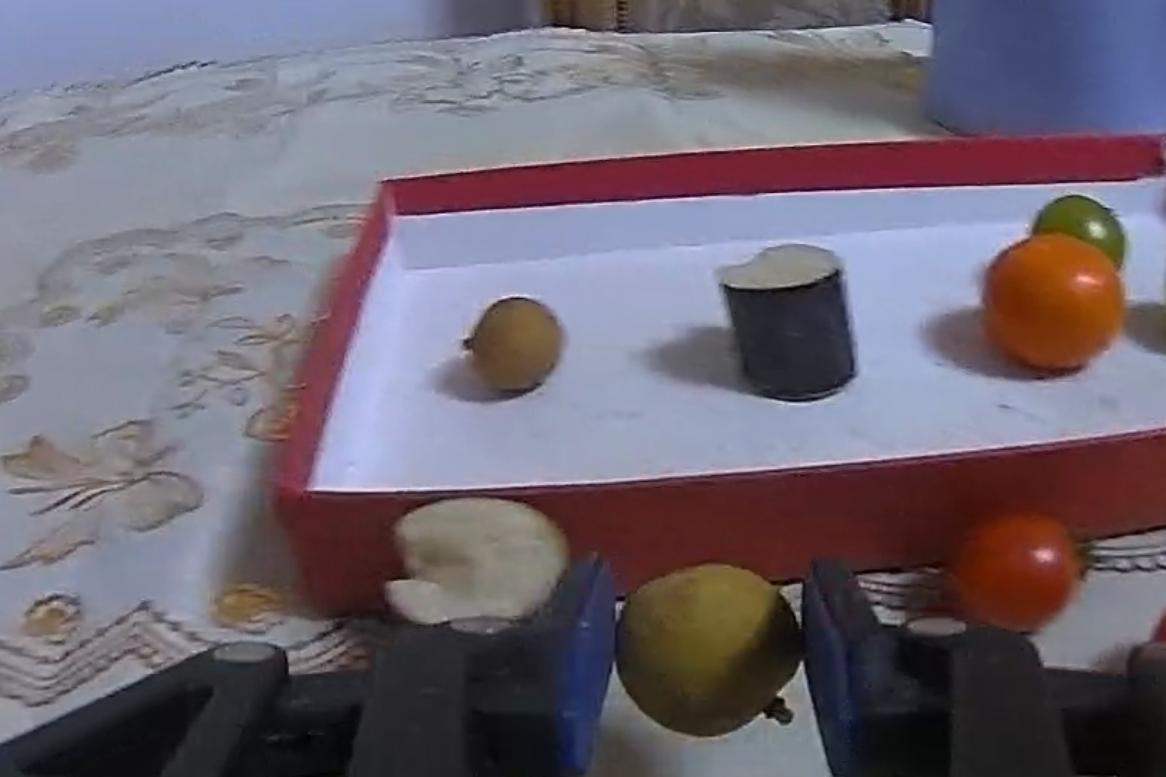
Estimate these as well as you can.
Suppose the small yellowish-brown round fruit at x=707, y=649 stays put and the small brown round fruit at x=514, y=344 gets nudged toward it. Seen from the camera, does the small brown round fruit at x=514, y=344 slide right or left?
Right.
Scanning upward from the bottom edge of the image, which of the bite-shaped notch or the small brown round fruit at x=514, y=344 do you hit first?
The bite-shaped notch.
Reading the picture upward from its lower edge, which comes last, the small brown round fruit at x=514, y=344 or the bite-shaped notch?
The small brown round fruit.
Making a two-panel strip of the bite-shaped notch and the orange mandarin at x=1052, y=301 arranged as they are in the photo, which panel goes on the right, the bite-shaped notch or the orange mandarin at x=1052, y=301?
The orange mandarin.
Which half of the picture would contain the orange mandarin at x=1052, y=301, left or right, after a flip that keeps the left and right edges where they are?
Right.
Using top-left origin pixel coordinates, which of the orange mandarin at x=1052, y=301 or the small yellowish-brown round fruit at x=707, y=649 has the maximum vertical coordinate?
The small yellowish-brown round fruit.
